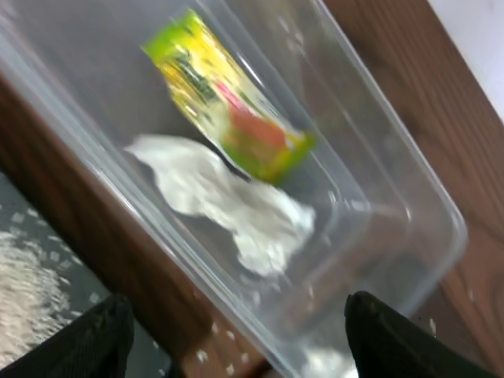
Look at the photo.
Prompt: If the screen darkens row by row starting at the bottom, which of the yellow-green wrapper or the crumpled white tissue goes dark first?
Response: The crumpled white tissue

Prompt: Viewed upside down, would the crumpled white tissue look lower in the photo than the yellow-green wrapper?
Response: No

